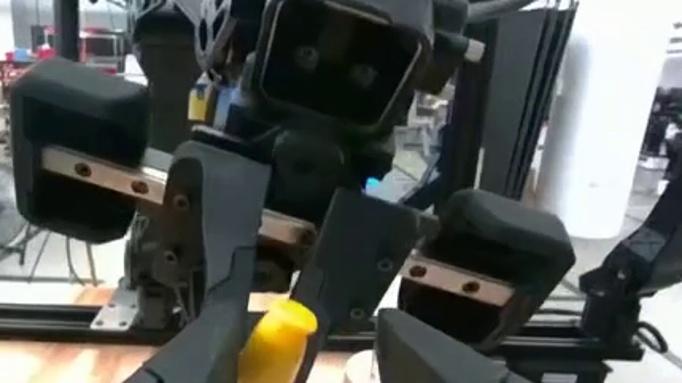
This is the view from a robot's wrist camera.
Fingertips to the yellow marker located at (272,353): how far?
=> 1.5 centimeters
